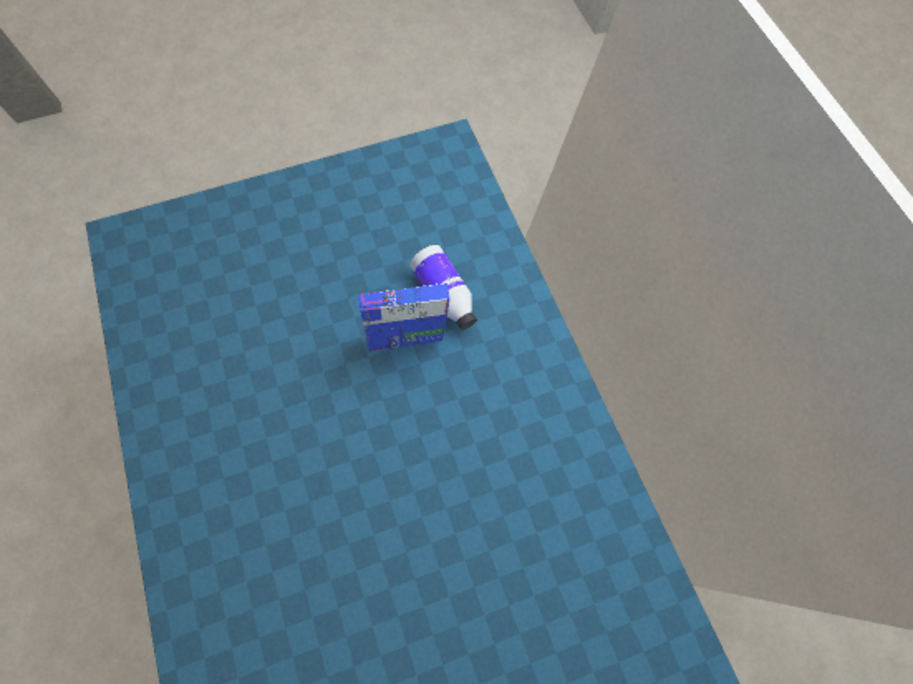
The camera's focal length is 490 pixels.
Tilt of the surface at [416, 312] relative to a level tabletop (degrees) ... 89
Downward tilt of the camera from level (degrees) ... 68
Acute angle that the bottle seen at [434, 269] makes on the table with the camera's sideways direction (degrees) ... 59
